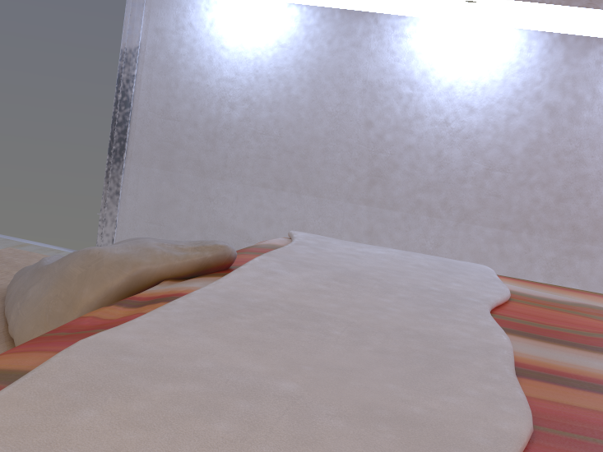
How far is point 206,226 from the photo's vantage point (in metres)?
3.39

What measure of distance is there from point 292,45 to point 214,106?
45 cm

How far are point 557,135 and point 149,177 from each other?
5.98ft

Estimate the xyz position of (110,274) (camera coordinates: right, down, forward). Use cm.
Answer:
(-35, 9, 132)

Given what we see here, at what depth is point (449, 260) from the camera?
1763 millimetres

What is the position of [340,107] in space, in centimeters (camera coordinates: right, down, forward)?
(17, -52, 320)

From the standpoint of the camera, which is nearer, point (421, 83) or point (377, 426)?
point (377, 426)

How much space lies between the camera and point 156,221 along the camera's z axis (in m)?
3.45

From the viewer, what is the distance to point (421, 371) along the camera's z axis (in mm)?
895

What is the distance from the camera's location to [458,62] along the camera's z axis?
3.07 m

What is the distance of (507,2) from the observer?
9.35 feet

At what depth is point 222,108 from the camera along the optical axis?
3320 mm

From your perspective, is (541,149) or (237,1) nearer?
(541,149)

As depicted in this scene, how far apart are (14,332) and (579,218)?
2.40 m

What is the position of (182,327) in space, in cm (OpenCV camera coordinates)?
(-15, 13, 91)

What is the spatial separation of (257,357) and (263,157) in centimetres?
251

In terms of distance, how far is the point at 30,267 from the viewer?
1.58m

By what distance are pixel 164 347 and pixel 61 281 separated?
0.59m

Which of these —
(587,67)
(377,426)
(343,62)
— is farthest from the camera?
(343,62)

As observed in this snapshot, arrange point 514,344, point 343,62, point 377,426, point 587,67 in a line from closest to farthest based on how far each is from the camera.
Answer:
point 377,426, point 514,344, point 587,67, point 343,62

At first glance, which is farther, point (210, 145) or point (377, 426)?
point (210, 145)

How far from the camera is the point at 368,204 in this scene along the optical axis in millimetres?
3214

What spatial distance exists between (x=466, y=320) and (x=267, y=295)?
325 mm
